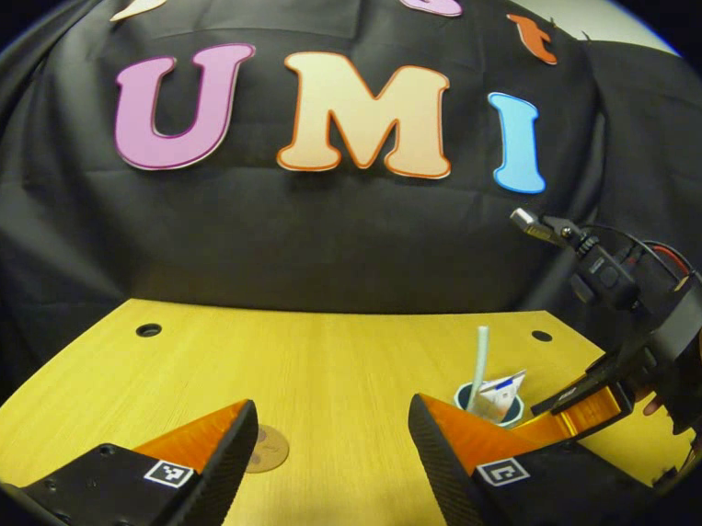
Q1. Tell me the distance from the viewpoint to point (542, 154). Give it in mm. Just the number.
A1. 584

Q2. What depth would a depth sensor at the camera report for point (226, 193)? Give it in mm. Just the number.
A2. 509

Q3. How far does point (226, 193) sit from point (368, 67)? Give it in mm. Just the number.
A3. 404

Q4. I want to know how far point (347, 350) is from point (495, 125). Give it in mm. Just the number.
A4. 630

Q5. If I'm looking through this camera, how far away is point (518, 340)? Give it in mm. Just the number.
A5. 560

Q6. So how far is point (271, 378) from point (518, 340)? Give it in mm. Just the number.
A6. 519

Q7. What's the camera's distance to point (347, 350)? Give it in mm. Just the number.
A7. 492

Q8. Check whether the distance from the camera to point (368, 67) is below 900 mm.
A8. Yes

